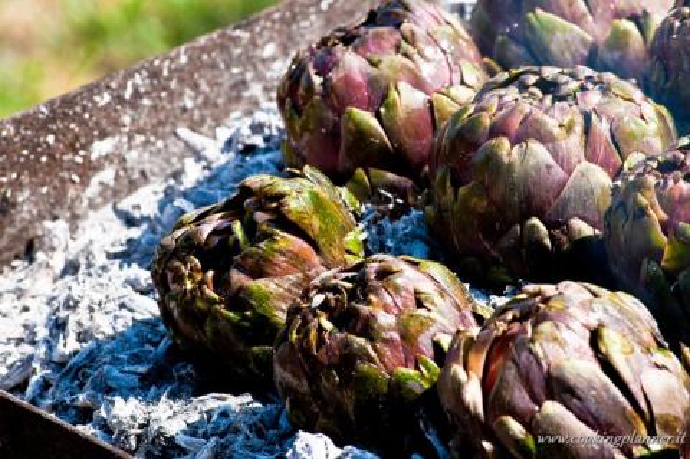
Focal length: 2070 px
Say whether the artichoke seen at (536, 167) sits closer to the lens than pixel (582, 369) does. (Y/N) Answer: N.
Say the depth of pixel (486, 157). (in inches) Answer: 32.7 inches.
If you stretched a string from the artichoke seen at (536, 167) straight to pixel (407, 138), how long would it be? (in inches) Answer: 4.2 inches.
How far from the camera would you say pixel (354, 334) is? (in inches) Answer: 30.0 inches.
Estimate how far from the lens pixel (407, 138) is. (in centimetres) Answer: 91.3 centimetres.
